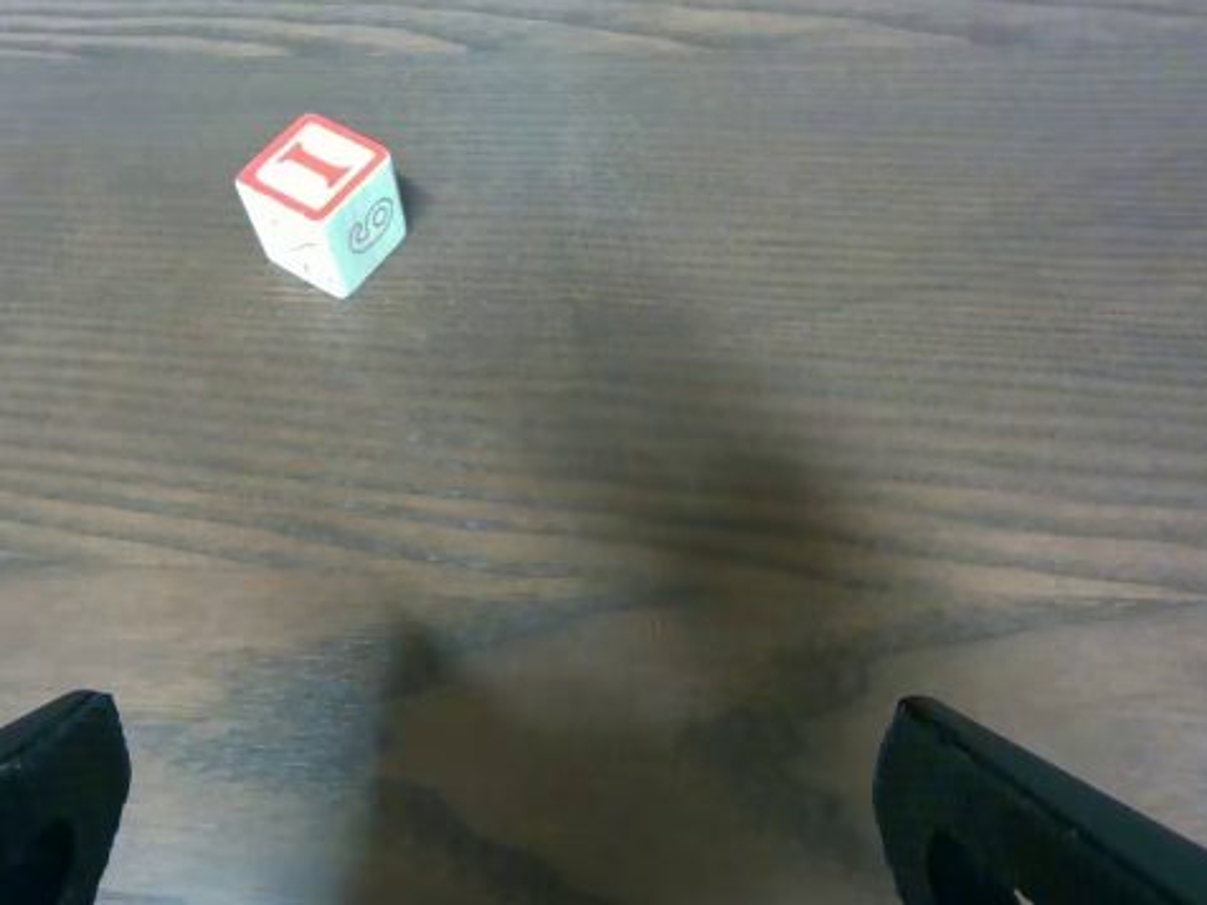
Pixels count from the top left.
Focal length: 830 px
the cube near (x=320, y=196) width (real) - 4.0cm
distance from camera to the cube near (x=320, y=196) - 20.4cm
